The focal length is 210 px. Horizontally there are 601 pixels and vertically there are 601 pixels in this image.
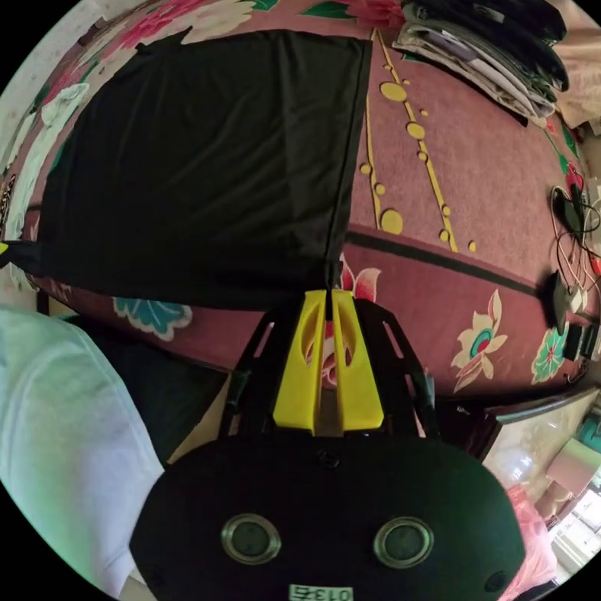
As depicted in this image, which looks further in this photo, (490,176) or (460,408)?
(460,408)

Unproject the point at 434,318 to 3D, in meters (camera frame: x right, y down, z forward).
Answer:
(0.223, 0.031, 0.313)

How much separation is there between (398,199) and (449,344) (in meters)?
0.267

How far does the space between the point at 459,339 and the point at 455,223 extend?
8.25 inches

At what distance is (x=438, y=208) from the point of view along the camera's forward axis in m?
0.290

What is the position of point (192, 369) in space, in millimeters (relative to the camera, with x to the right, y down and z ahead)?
(-200, 126, 356)

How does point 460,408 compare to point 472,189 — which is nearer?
point 472,189

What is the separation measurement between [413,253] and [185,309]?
382 millimetres

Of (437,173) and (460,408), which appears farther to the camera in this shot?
(460,408)

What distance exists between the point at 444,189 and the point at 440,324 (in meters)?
0.240

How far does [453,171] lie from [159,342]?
2.044 ft

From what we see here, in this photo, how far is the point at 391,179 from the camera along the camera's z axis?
292 mm

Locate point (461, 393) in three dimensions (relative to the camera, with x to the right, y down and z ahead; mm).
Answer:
(326, 198, 336)

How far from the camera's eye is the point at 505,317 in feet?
0.993

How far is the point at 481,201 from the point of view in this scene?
0.919 ft

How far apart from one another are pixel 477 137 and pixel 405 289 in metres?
0.384

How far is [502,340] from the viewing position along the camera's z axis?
310 millimetres

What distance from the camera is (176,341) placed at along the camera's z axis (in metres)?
0.345

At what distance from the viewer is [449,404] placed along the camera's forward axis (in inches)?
14.10

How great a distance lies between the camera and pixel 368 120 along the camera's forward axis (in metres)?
0.282

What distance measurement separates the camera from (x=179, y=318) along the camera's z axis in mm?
334
